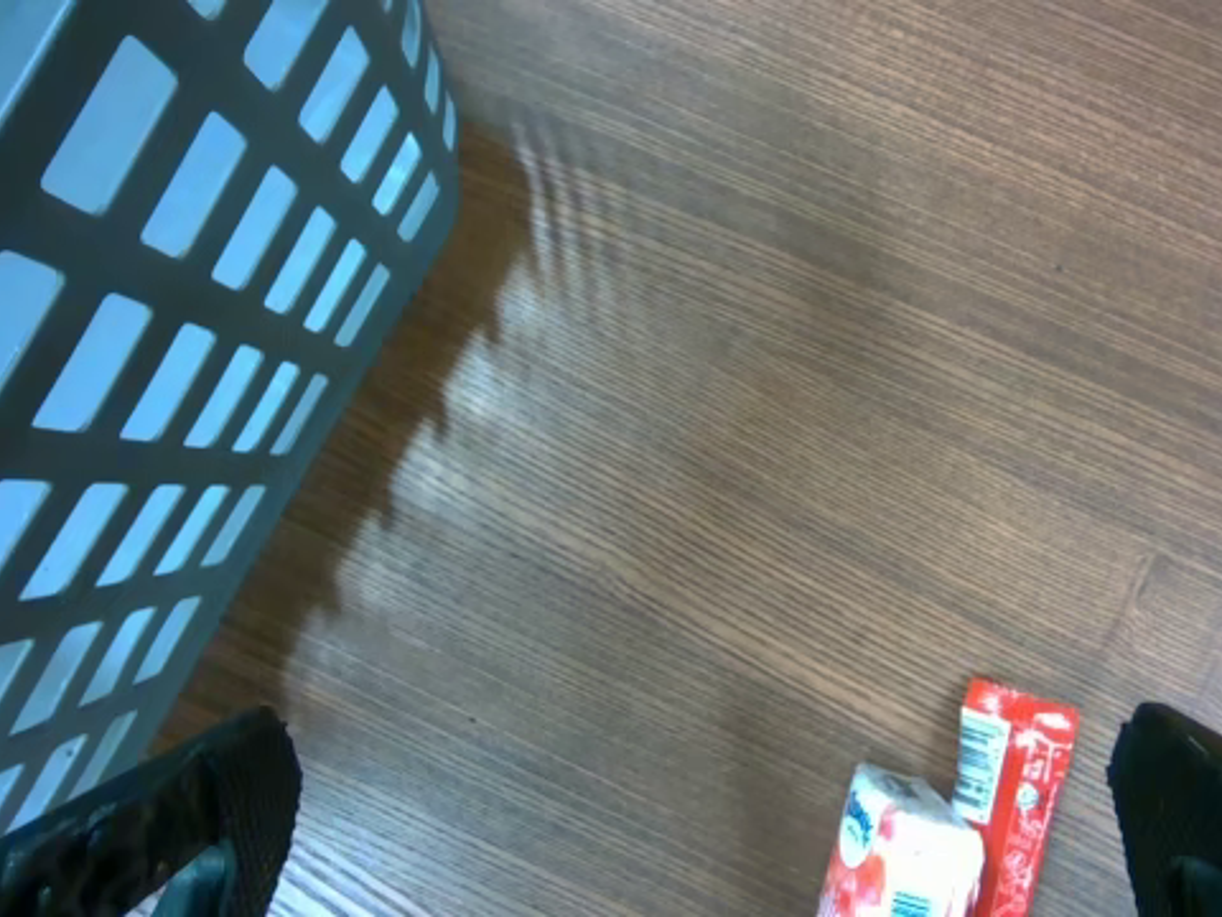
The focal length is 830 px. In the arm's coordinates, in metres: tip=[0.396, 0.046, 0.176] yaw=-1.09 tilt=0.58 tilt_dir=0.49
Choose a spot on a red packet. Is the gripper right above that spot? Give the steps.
Red packet: pixel (1017, 724)
Spot straight below the gripper: (711, 630)
Error right in the picture ≈ 0.102 m
Error up in the picture ≈ -0.031 m
Picture right, in the arm's axes = (cos(yaw), sin(yaw)) = (cos(-1.09), sin(-1.09)) = (0.462, -0.887)
Picture up, in the arm's axes = (-sin(yaw), cos(yaw)) = (0.887, 0.462)
Move = error right * picture right + error up * picture up = 0.102 * (0.462, -0.887) + (-0.031) * (0.887, 0.462) = (0.020, -0.105) m
Goal = tip + move = (0.396, 0.046) + (0.020, -0.105) = (0.416, -0.059) m
Length of the move = sqrt(0.020^2 + (-0.105)^2) = 0.107 m
Lined up (within 0.02 m)? 0.107 >= 0.02, so no
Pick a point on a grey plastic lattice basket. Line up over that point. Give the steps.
Grey plastic lattice basket: pixel (179, 174)
Spot straight below the gripper: (711, 630)
Error right in the picture ≈ -0.092 m
Error up in the picture ≈ 0.087 m
Picture right, in the arm's axes = (cos(yaw), sin(yaw)) = (cos(-1.09), sin(-1.09)) = (0.462, -0.887)
Picture up, in the arm's axes = (-sin(yaw), cos(yaw)) = (0.887, 0.462)
Move = error right * picture right + error up * picture up = -0.092 * (0.462, -0.887) + 0.087 * (0.887, 0.462) = (0.035, 0.122) m
Goal = tip + move = (0.396, 0.046) + (0.035, 0.122) = (0.431, 0.168) m
Length of the move = sqrt(0.035^2 + 0.122^2) = 0.127 m
Lined up before the move (within 0.02 m)? 0.127 >= 0.02, so no
